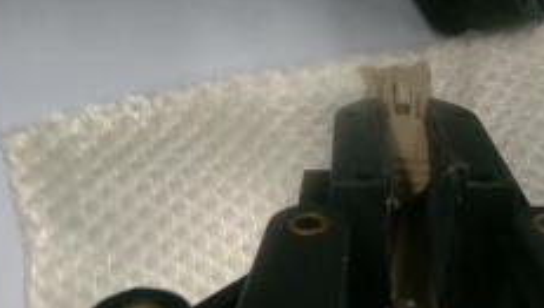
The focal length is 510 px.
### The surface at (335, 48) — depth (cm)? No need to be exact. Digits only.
13

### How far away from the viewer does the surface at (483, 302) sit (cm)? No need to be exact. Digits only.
7

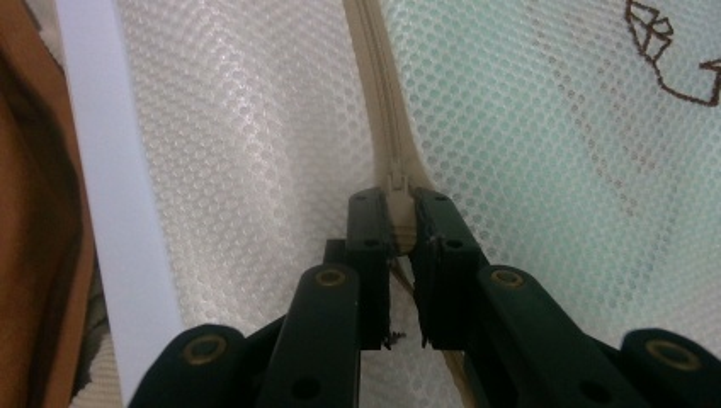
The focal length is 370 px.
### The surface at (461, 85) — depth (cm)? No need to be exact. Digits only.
13

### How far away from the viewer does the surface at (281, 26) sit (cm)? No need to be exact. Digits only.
12

